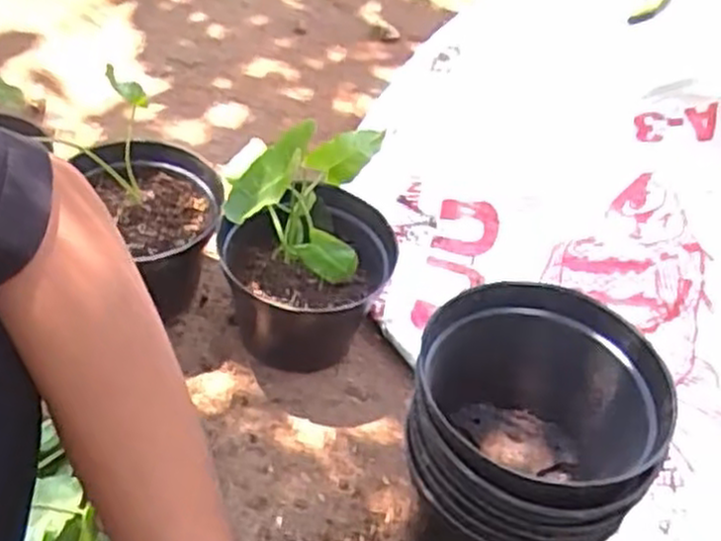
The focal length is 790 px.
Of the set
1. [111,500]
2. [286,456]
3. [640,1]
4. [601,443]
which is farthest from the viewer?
[640,1]

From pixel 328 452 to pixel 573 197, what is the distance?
42.8 centimetres

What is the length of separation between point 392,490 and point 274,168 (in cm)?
31.7

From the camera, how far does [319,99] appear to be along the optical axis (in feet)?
3.715

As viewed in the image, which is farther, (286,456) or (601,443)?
(286,456)

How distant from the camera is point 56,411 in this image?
0.316 m

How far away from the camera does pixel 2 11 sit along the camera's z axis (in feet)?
3.870

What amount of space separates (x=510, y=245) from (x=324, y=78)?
0.402m

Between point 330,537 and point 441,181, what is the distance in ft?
1.610

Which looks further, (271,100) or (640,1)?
(640,1)

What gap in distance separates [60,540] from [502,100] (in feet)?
2.769

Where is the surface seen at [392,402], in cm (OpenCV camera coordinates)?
(3.1, 13.3, 80.7)

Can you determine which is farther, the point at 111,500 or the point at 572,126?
the point at 572,126

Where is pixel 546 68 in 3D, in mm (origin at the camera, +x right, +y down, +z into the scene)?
(297, -324, 1268)

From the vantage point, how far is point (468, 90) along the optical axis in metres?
1.201

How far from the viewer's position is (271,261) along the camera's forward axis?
2.577 ft

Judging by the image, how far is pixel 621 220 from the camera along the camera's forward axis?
926 mm

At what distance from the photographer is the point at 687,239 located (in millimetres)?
898

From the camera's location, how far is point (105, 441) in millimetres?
312

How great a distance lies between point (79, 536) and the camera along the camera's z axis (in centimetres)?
64.8

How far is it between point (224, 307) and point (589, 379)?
402mm

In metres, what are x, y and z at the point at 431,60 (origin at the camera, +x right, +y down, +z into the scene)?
(0.112, -0.331, 1.234)

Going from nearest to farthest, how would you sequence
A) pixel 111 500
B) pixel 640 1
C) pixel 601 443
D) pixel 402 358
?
pixel 111 500
pixel 601 443
pixel 402 358
pixel 640 1
